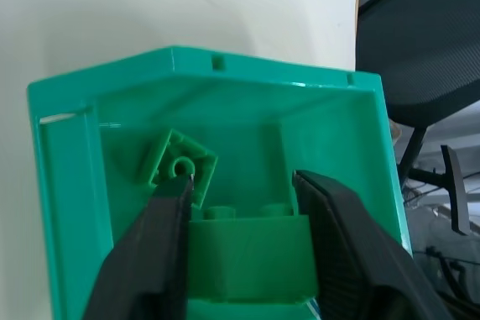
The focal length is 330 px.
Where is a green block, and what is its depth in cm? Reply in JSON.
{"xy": [249, 258], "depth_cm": 7.8}
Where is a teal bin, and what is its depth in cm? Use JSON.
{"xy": [68, 232], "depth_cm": 11.1}
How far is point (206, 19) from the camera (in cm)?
23.1
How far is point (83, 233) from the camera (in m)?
0.11
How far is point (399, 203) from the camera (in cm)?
19.2
